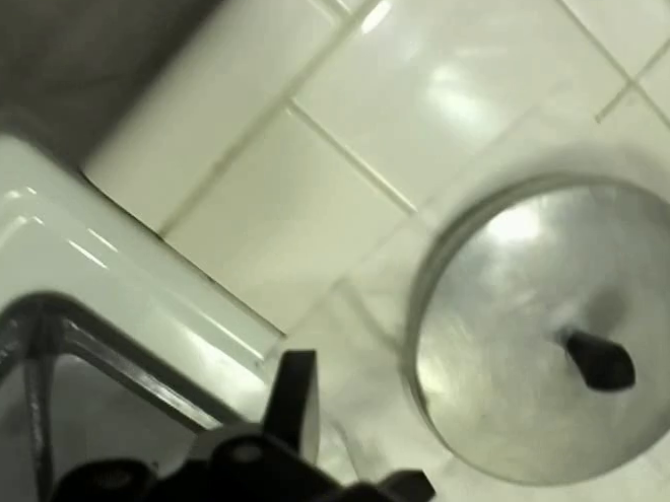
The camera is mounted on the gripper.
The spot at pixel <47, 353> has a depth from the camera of 0.32 metres.
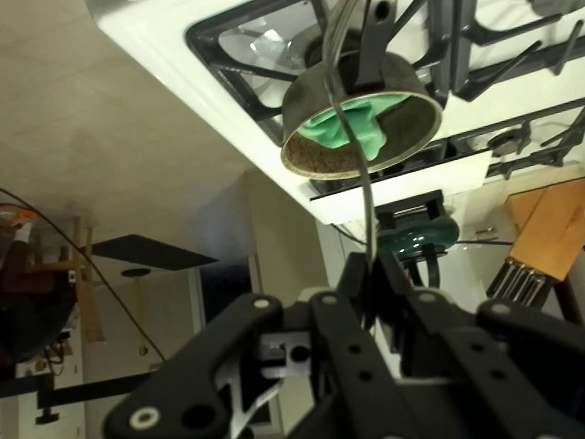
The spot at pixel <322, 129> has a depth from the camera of 0.44 metres.
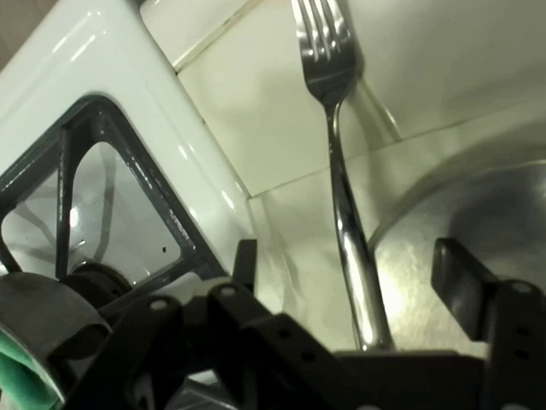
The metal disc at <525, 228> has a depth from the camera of 0.16 metres.
